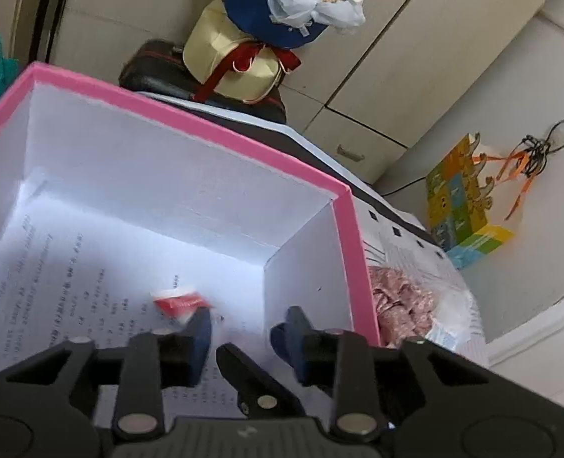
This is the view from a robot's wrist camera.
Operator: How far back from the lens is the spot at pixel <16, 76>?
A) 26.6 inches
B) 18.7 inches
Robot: A
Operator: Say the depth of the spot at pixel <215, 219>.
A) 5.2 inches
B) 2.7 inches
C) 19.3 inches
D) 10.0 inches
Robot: D
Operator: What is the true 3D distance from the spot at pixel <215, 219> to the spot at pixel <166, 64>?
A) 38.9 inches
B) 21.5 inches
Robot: B
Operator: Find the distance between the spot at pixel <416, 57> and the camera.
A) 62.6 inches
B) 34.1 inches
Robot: B
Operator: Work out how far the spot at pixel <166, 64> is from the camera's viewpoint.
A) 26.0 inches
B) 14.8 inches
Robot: A
